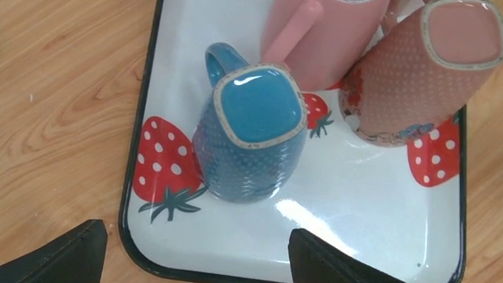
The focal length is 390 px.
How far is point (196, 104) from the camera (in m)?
0.332
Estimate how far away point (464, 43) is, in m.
0.227
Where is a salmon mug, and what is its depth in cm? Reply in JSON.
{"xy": [327, 11], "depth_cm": 24.3}
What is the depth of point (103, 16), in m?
0.353
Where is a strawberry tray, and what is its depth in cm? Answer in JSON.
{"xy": [366, 194], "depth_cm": 31.4}
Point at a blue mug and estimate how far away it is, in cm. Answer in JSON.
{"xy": [248, 139], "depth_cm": 21.6}
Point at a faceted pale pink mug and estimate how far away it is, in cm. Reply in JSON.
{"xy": [411, 82], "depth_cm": 24.4}
